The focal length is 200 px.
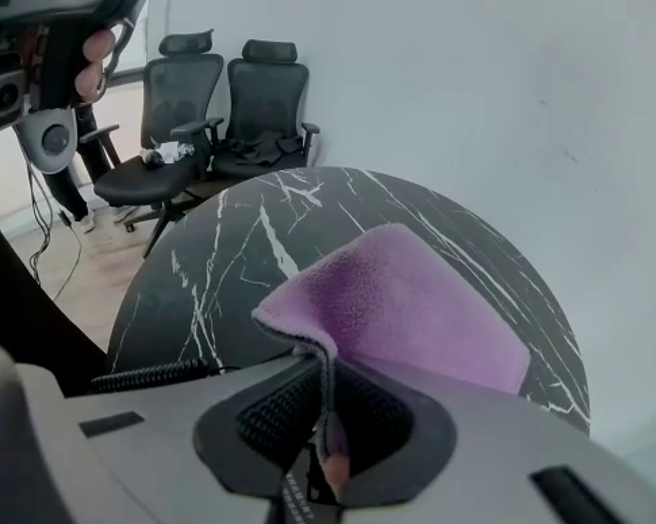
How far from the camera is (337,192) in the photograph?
15.77 inches

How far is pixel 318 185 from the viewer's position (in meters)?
0.403

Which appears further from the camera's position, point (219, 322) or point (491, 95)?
point (491, 95)

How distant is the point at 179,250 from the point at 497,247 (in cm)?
62.7

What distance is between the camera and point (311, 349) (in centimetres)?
9.8

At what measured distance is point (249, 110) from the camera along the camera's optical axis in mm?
1080

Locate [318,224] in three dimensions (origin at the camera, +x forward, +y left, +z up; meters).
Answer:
(0.318, 0.015, 0.059)

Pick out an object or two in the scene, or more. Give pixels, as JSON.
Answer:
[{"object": "cloth", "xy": [398, 297]}, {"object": "black coiled cord", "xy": [149, 376]}]

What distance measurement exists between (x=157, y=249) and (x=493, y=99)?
2.741ft

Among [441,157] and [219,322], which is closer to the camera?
[219,322]

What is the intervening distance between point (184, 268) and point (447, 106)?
0.810 metres

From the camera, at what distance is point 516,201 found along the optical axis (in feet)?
1.400

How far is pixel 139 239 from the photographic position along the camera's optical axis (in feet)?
3.382

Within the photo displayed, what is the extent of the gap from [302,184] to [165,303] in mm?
316

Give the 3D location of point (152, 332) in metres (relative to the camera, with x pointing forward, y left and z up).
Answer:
(0.159, 0.172, -0.071)

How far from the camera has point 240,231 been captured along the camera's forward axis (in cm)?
27.3

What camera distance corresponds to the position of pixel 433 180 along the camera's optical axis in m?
0.631
